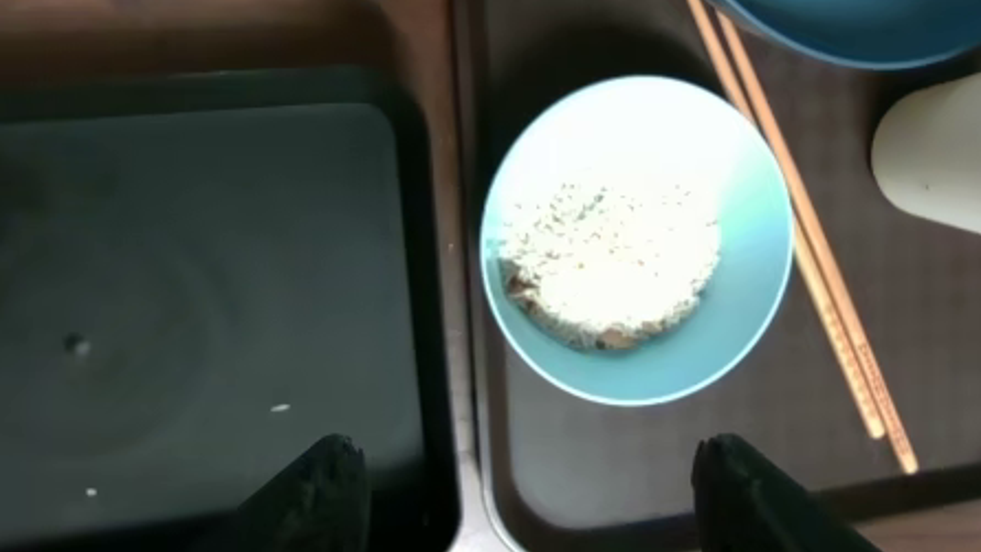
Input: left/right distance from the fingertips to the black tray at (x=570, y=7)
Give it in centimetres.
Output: I'd say 1.9 centimetres to the right.
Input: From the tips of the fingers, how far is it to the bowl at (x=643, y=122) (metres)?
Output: approx 0.199 metres
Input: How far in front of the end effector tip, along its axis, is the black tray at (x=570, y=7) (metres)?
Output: Something like 0.231 metres.
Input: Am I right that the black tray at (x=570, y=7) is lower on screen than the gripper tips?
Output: No.
